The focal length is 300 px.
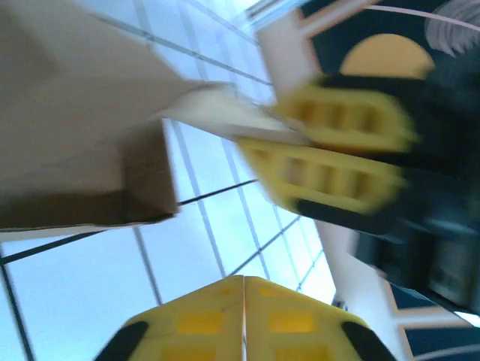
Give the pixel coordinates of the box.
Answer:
[68,113]

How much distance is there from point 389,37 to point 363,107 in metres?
0.640

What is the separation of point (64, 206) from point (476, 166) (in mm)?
229

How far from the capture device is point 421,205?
0.330 feet

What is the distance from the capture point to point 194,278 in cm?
30.2

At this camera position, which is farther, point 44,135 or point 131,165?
point 131,165

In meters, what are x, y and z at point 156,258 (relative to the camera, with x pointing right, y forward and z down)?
(-0.075, 0.269, 0.069)

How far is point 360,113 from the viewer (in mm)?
107

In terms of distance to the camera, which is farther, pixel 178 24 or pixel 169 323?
pixel 178 24

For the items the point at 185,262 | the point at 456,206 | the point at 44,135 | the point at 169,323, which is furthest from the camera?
the point at 185,262

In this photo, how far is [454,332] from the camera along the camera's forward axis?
62.6cm

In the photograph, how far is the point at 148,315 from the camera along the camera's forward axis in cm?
6.7

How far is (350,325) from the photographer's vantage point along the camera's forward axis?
6.2 centimetres

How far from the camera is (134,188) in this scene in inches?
9.87

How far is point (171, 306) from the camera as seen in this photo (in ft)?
0.231

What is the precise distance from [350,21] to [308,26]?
3.67 inches

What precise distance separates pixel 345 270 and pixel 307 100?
0.677 m

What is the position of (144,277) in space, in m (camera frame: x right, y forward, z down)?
(-0.080, 0.252, 0.082)
